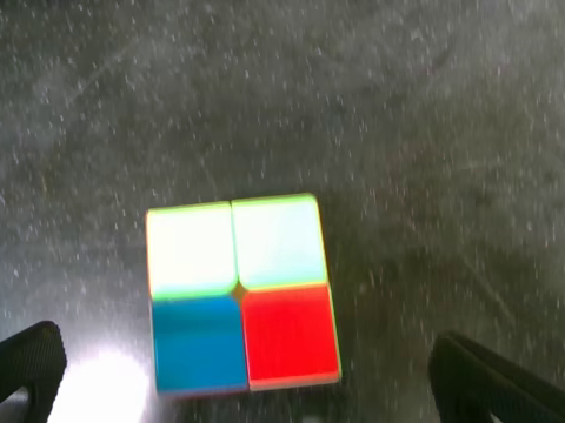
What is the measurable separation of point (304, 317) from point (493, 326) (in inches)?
3.80

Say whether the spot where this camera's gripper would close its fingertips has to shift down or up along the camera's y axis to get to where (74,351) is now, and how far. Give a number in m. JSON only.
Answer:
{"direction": "down", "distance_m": 0.025}

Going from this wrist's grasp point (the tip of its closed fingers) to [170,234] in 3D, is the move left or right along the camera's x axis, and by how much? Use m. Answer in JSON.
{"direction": "left", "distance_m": 0.024}

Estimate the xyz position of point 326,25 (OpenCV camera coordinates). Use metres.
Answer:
(0.021, -0.089, 0.186)

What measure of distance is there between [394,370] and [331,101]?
4.59 inches

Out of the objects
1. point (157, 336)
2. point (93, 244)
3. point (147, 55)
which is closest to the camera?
point (157, 336)

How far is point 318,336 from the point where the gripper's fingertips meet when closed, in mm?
20

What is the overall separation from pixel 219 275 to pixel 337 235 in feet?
0.23

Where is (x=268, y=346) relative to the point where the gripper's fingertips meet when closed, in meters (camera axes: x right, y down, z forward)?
(0.005, 0.005, 0.005)

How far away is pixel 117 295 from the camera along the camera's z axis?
151 mm

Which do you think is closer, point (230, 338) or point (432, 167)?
point (230, 338)

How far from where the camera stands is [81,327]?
0.484ft

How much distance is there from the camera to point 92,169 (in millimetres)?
162

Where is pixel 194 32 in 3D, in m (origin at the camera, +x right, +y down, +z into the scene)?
(-0.042, -0.086, 0.181)

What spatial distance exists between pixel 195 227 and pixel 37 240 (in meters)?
0.09

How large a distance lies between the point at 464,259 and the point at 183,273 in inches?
4.67

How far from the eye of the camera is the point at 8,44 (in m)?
0.17

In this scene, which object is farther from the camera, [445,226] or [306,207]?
[445,226]

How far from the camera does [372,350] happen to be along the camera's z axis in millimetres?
155

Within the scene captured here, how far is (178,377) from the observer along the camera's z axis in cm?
10.0

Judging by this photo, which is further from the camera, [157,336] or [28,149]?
[28,149]

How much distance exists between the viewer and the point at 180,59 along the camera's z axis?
0.18 metres

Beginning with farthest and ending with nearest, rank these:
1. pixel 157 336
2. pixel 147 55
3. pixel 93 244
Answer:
pixel 147 55 → pixel 93 244 → pixel 157 336

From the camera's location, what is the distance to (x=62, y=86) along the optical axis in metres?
0.17

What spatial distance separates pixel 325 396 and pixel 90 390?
0.300 feet

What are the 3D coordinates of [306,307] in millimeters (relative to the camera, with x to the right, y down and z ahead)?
(6, 26, 107)

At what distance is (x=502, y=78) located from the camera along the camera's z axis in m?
0.19
